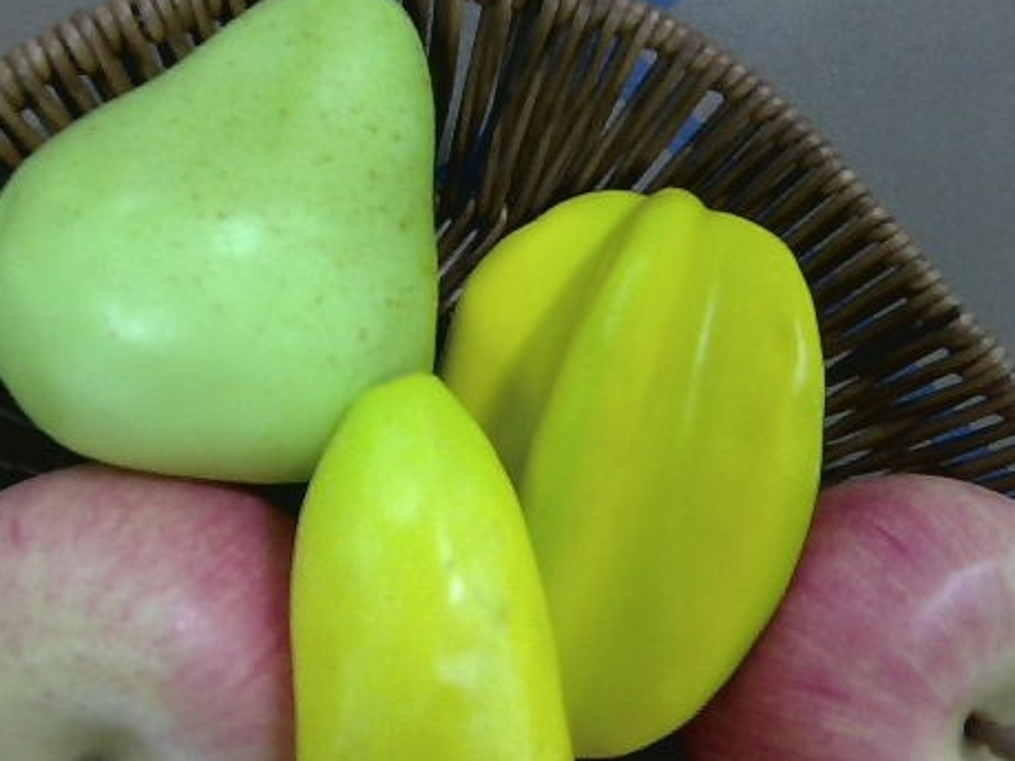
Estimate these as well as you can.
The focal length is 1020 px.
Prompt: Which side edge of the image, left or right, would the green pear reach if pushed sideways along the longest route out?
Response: Right

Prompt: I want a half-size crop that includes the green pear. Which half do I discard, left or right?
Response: Right

